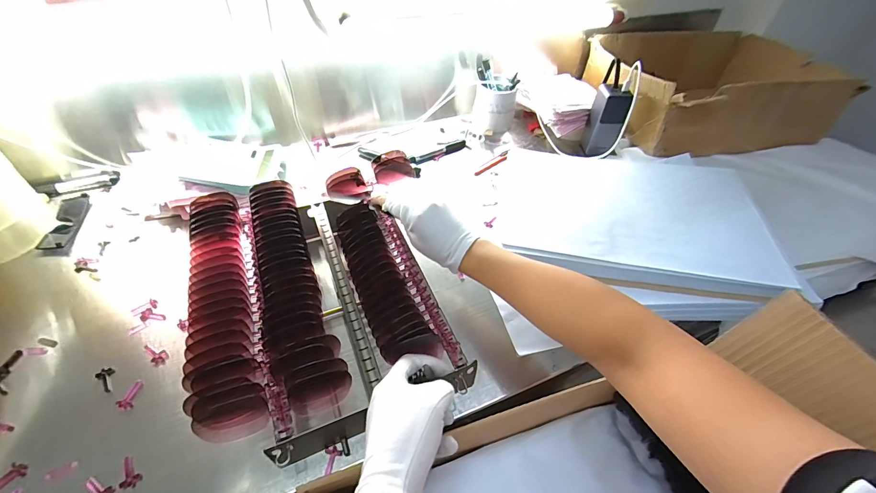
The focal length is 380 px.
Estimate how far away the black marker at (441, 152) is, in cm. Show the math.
Edge pixels: (411, 163), (466, 143)
Real size parallel to the image plane ≈ 11.6 cm
Apparent size = sqrt((466 - 411)^2 + (163 - 143)^2) = 59 px
Depth = focal length * real size / apparent size = 380 * 11.6 / 59 = 74.7 cm
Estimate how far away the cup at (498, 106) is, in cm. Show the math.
Edge pixels: (496, 76), (497, 135)
Real size parallel to the image plane ≈ 12.9 cm
Apparent size = sqrt((497 - 496)^2 + (135 - 76)^2) = 59 px
Depth = focal length * real size / apparent size = 380 * 12.9 / 59 = 83.1 cm
